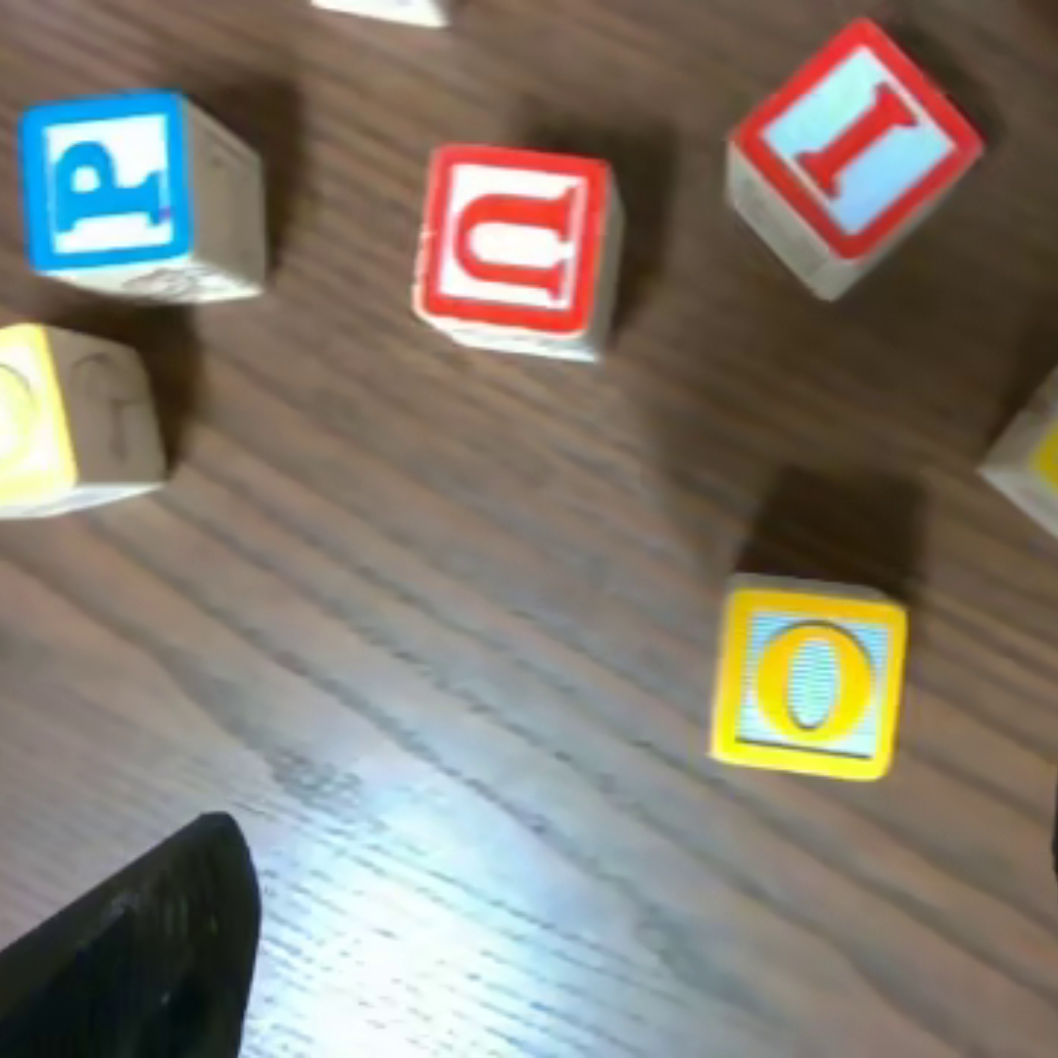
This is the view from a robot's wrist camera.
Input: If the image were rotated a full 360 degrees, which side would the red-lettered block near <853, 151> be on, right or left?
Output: right
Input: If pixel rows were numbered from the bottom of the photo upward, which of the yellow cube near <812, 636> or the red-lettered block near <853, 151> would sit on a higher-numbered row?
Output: the red-lettered block
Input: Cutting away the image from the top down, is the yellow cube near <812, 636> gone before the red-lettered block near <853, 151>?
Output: no
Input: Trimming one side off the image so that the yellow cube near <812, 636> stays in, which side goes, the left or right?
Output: left
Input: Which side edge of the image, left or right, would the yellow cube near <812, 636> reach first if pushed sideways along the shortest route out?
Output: right
